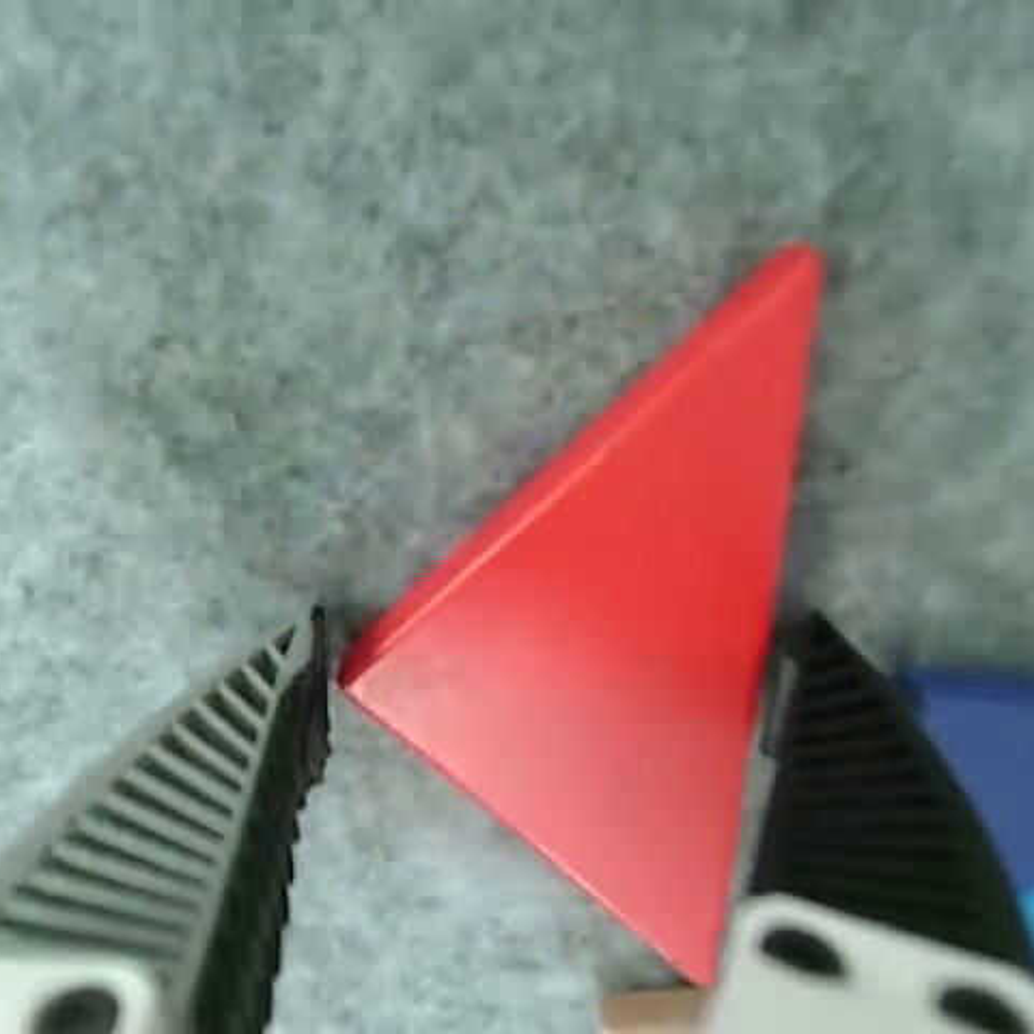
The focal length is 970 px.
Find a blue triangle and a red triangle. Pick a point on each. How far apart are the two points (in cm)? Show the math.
Blue triangle: at (1030, 744), depth ≈ 11.6 cm
Red triangle: at (571, 662), depth ≈ 11.0 cm
Offset in the image plane ≈ 5.6 cm
Depth offset = 11.6 − 11.0 = 0.6 cm
Straight-line distance = √(offset in the image plane² + depth offset²) = √(5.6² + 0.6²) = 5.6 cm
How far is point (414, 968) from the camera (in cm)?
14.0
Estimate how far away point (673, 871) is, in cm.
11.9
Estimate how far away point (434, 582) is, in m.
0.111
